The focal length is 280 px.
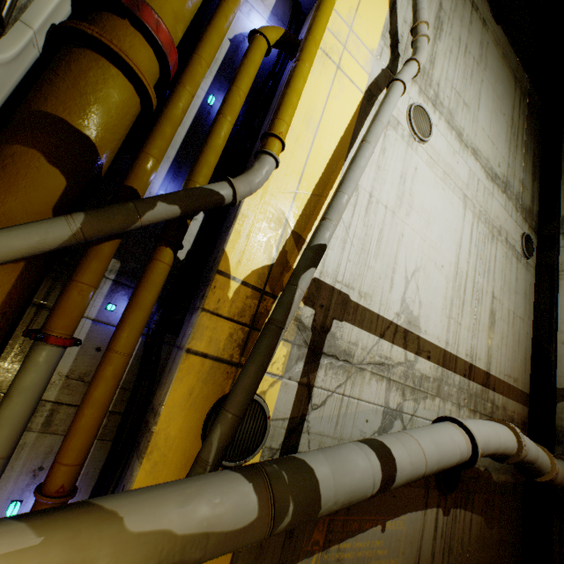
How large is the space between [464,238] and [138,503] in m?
7.42

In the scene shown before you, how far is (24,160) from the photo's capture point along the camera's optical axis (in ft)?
7.36

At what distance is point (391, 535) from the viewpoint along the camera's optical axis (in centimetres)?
446

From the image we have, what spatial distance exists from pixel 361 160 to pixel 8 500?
5.35m

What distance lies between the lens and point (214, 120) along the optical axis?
140 inches

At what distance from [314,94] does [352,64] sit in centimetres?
126

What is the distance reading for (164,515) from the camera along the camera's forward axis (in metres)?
1.78

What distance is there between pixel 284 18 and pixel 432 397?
7.24m

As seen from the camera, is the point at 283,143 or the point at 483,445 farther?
the point at 483,445

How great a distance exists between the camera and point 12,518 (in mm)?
1563

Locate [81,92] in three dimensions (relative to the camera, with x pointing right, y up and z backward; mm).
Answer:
(-1763, 1663, -2480)

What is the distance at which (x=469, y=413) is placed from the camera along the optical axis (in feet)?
19.7

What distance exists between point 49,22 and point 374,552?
24.4ft

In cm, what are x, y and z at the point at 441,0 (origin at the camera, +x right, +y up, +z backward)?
(389, 689, -690)

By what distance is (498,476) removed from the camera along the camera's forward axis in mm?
6469

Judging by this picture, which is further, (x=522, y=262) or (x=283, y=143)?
(x=522, y=262)

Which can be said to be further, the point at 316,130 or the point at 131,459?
the point at 316,130

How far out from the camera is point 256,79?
434 cm

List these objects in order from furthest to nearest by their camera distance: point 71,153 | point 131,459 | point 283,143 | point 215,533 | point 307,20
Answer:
1. point 307,20
2. point 283,143
3. point 131,459
4. point 71,153
5. point 215,533

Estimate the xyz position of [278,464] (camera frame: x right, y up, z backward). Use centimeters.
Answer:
(-3, -154, -238)

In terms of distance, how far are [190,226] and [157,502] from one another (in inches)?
111

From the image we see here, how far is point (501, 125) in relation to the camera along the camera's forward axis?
27.3 ft

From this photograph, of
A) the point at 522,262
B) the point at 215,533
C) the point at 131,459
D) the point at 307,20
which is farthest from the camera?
the point at 522,262
